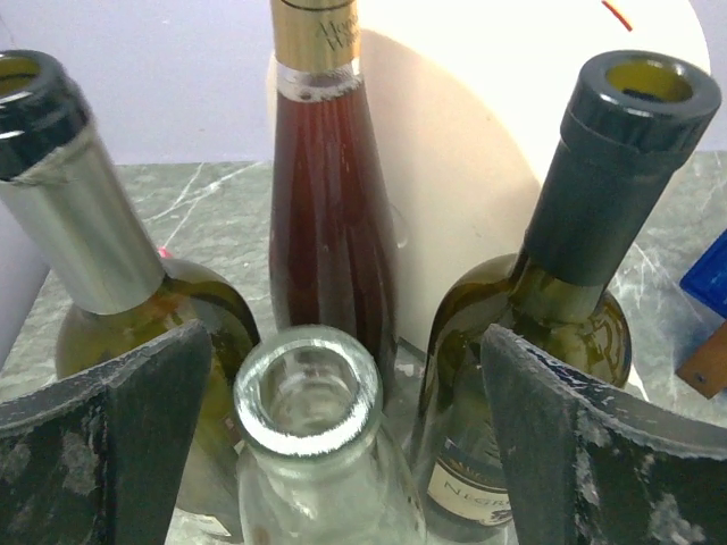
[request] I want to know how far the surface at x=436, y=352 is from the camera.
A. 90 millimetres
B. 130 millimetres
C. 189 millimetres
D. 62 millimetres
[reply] C.
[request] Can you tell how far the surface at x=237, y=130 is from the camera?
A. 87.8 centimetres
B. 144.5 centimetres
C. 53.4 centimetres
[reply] C.
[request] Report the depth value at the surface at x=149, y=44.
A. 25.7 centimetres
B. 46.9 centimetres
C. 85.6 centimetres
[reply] B.
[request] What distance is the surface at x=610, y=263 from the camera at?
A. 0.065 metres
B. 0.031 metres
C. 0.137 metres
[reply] C.
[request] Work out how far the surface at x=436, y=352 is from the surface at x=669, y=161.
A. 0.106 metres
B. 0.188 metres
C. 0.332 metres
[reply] A.
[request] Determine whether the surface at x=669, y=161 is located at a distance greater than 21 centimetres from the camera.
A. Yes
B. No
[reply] B.
